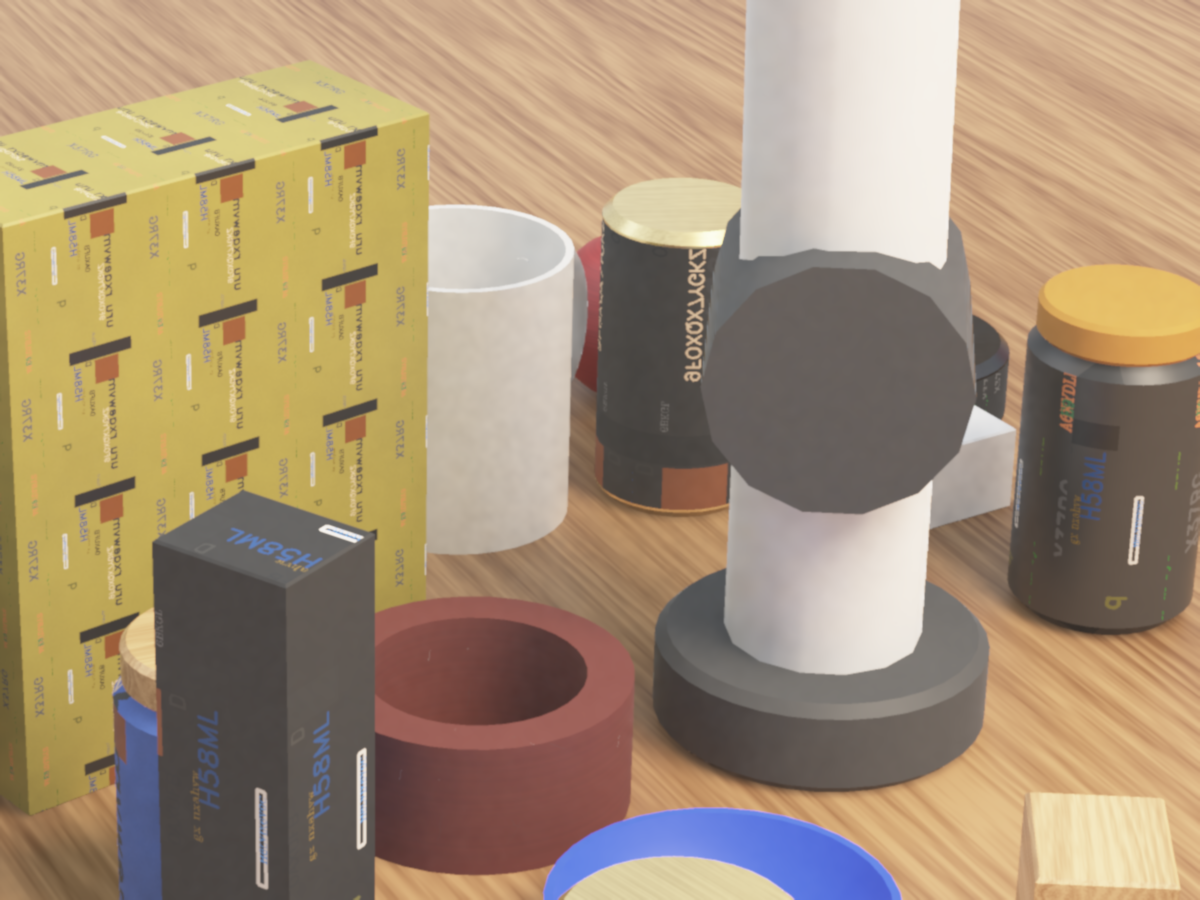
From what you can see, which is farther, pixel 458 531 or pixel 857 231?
pixel 458 531

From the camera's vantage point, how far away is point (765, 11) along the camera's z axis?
3.958ft

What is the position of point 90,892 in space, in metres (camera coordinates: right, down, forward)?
(-0.167, 0.145, 1.217)

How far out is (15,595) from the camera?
4.017 feet

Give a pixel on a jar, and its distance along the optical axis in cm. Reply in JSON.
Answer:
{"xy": [1109, 451], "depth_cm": 136.0}

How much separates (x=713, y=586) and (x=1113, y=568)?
153 millimetres

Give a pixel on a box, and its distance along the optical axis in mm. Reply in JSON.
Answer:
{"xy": [196, 367], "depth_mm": 1239}

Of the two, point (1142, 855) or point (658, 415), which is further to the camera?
point (658, 415)

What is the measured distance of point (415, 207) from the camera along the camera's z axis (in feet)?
4.200

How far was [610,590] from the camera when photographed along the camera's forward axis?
142.1 centimetres

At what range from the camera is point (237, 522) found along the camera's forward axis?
1046 millimetres

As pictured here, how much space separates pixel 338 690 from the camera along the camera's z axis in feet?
3.439

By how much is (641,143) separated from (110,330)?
0.683m

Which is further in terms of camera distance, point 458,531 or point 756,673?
point 458,531

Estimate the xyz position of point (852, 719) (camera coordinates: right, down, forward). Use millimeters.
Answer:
(86, 92, 1272)

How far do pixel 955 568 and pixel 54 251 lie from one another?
0.422m

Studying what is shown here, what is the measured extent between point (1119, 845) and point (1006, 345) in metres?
0.463

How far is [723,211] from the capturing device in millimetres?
1448

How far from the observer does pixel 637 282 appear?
4.718 feet
